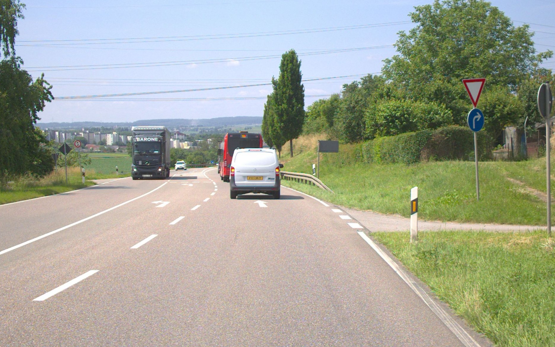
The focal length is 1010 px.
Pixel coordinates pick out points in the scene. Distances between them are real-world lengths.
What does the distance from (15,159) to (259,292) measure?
42.7 metres

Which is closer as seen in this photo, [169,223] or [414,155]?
[169,223]

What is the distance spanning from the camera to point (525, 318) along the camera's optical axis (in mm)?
8305

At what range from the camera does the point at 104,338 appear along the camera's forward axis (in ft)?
28.2

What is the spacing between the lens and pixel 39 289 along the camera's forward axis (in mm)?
11762

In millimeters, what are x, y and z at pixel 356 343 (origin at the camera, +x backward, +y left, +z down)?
(-8389, -652, 1398)

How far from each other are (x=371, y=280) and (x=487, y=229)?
34.5 feet

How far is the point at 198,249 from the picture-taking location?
17.0 metres

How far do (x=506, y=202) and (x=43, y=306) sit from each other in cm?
1630

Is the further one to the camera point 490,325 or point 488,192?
point 488,192

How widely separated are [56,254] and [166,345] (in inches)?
326

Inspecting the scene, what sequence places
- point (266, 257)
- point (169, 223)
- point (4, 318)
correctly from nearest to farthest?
point (4, 318) < point (266, 257) < point (169, 223)

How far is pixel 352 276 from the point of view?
43.2 ft

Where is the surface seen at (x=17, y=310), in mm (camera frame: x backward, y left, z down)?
(-10213, 2623, 1369)

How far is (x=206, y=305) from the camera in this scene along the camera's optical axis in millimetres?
10531

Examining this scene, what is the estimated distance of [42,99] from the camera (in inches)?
2129

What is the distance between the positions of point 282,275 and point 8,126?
135 ft

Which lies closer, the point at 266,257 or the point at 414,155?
the point at 266,257

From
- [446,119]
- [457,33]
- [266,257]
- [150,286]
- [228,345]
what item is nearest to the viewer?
[228,345]

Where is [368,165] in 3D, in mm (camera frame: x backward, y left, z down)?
(-59631, -5332, -462)

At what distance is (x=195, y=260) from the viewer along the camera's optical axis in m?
15.1

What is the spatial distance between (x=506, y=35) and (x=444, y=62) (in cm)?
563

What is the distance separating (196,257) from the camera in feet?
51.5
